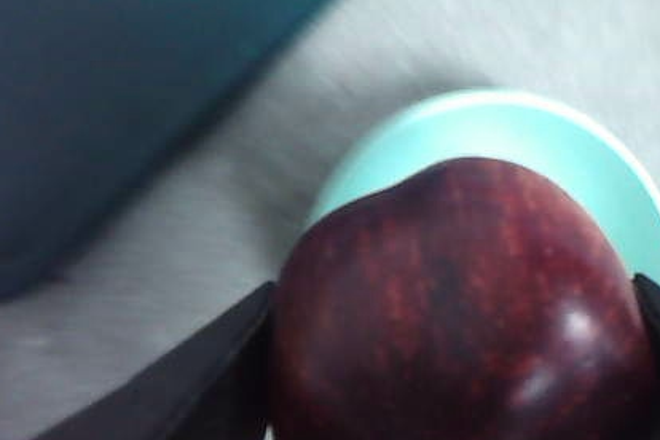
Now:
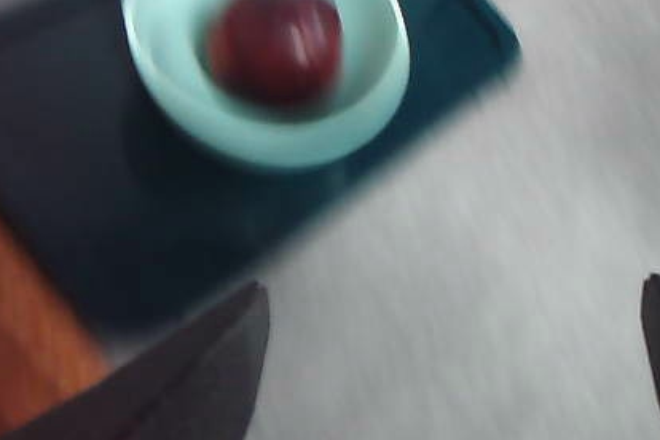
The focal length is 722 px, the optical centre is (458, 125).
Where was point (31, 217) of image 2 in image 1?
out of view
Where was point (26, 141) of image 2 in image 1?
out of view
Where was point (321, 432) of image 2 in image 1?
hidden
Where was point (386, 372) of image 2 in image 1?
hidden
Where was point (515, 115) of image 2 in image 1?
out of view
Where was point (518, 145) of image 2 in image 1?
out of view
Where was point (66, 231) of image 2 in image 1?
out of view
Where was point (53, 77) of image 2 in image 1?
out of view
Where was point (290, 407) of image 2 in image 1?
hidden
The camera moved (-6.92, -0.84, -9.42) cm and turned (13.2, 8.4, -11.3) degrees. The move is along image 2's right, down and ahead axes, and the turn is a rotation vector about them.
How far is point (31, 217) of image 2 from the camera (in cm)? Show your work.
Match in image 1: out of view, so can't triangulate
Estimated depth ~ 30.1 cm
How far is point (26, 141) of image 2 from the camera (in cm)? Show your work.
Match in image 1: out of view, so can't triangulate
Estimated depth ~ 31.3 cm
